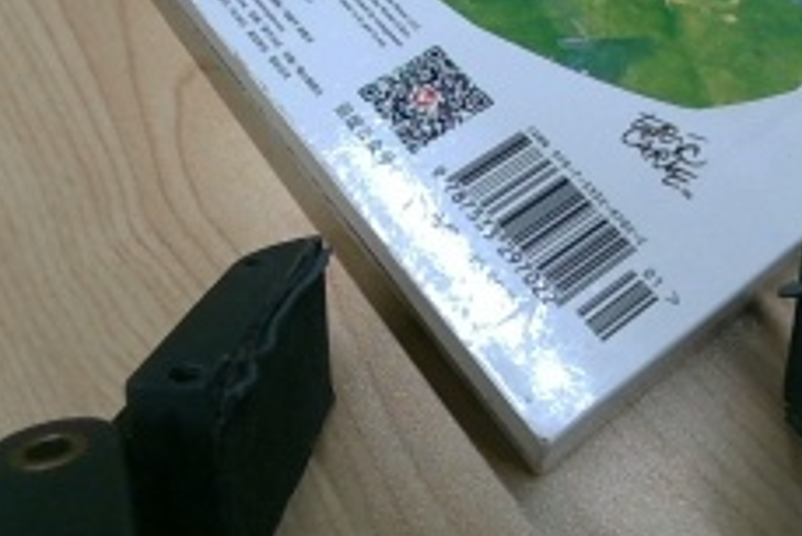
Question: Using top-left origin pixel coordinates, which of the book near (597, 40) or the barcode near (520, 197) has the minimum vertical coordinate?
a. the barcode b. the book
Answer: b. the book

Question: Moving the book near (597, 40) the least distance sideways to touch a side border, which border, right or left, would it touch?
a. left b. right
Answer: b. right

